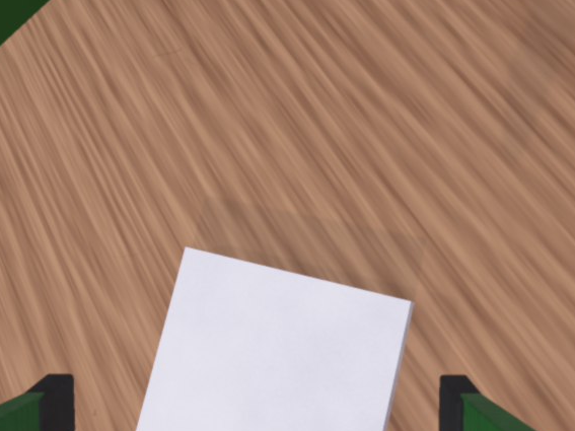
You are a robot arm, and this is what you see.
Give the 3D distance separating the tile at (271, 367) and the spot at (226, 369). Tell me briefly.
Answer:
It's about 1.6 centimeters.
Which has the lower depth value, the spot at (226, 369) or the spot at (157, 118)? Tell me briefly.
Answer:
The spot at (226, 369).
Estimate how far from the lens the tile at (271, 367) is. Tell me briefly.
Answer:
17.2 centimeters, roughly.
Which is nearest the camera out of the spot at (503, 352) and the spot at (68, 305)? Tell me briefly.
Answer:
I'd say the spot at (503, 352).
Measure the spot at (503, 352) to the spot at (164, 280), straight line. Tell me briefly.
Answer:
Somewhere around 12.0 centimeters.
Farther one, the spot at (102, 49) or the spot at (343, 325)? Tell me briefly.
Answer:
The spot at (102, 49) is further away.
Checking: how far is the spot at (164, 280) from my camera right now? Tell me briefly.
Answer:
Somewhere near 20.2 centimeters.
